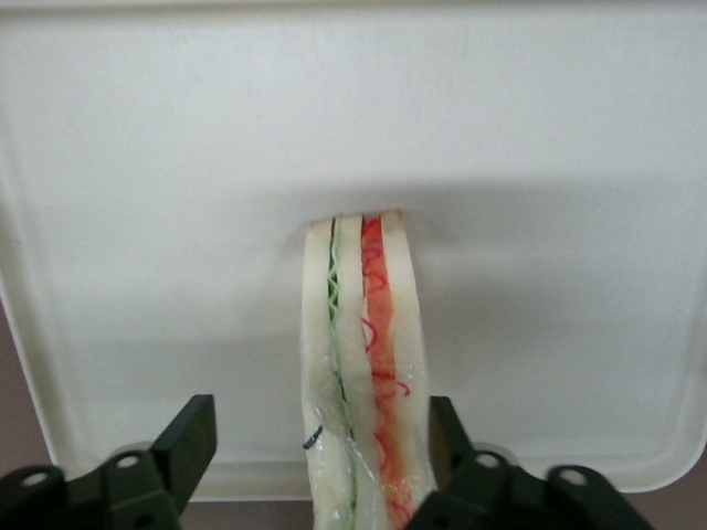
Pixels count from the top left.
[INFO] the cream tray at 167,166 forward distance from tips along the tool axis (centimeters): 5.9
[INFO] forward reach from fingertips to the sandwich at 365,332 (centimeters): 2.0
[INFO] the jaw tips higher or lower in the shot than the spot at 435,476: higher
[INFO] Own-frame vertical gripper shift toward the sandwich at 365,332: up
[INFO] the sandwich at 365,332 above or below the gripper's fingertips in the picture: above
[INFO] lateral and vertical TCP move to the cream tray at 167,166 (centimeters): left by 7.9, then up by 9.4
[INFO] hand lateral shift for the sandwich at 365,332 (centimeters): right by 1.6
